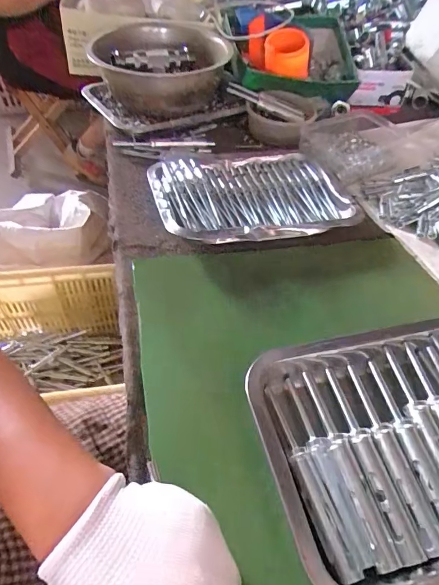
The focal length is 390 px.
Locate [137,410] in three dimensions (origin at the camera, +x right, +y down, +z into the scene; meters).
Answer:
(-0.070, 0.101, 0.336)

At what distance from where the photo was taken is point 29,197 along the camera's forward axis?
38.74 inches

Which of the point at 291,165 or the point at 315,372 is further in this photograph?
the point at 291,165

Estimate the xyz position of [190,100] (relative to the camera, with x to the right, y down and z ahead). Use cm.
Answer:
(-4.5, -29.2, 59.8)

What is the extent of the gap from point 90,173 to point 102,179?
0.164ft

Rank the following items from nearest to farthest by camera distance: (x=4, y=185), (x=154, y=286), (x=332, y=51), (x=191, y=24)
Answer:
(x=154, y=286) → (x=191, y=24) → (x=332, y=51) → (x=4, y=185)

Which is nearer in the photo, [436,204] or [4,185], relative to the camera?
[436,204]

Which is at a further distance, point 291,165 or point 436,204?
point 291,165

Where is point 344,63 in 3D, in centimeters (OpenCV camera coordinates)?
(22.7, -41.6, 71.4)

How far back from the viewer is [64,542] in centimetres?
20.8

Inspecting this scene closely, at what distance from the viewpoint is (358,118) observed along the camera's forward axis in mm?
646

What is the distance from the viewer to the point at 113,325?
1.018 meters

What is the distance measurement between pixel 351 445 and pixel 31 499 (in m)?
0.222

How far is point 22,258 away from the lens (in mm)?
914

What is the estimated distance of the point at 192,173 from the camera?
52.1 centimetres

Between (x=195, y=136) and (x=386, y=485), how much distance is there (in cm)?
55.5

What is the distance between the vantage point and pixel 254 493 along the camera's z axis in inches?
11.90

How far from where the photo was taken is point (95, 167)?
4.523ft

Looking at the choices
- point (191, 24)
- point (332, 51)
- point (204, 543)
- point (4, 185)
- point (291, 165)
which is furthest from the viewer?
point (4, 185)

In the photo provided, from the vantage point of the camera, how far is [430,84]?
0.740 metres

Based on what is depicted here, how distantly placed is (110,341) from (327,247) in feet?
2.243

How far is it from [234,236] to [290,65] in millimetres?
398

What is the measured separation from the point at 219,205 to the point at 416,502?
15.05 inches
